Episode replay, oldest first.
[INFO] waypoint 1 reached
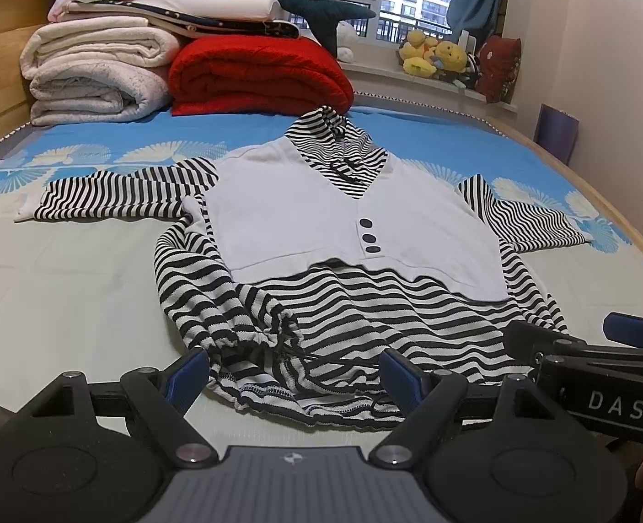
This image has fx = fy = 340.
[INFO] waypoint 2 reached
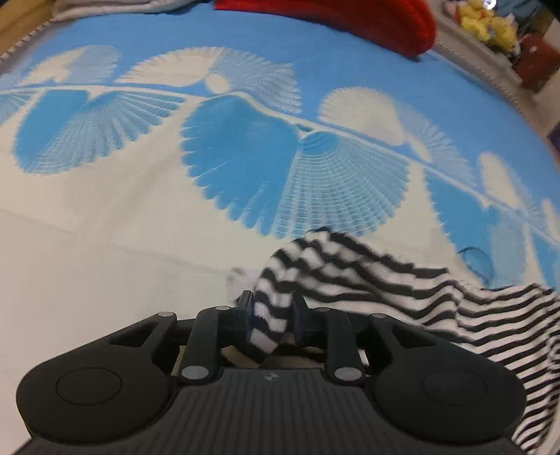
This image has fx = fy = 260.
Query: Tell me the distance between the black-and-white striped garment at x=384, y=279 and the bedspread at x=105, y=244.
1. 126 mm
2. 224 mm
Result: 2. 224 mm
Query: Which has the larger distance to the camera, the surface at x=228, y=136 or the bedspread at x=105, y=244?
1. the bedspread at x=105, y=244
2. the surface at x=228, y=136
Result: 2. the surface at x=228, y=136
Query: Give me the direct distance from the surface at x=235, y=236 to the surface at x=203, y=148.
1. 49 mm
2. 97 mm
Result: 2. 97 mm
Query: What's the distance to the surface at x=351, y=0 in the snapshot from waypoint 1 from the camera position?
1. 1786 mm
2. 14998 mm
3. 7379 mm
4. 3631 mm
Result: 1. 1786 mm
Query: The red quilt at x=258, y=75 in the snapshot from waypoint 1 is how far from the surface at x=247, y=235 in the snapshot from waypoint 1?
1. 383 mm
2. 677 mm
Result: 2. 677 mm
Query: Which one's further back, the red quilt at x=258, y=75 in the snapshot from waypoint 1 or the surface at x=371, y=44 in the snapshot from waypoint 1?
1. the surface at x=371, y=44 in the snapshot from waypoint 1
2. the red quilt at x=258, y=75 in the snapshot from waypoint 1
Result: 1. the surface at x=371, y=44 in the snapshot from waypoint 1
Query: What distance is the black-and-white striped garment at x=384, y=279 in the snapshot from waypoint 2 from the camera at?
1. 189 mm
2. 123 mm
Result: 1. 189 mm
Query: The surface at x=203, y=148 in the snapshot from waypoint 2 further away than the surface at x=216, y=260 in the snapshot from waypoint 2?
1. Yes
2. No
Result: 1. Yes
